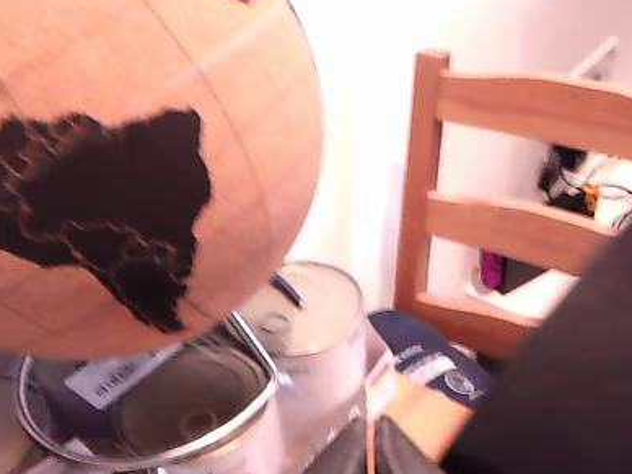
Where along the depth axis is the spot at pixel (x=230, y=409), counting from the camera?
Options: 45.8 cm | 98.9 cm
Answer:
45.8 cm
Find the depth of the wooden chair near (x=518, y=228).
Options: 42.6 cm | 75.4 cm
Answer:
75.4 cm
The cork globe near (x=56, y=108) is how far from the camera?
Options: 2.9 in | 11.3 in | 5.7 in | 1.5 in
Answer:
11.3 in
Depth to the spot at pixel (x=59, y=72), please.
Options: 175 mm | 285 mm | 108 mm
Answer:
285 mm
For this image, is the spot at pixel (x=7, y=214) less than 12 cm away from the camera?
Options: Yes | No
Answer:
No
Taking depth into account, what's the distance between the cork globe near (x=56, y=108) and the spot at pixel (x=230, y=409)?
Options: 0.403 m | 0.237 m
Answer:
0.237 m
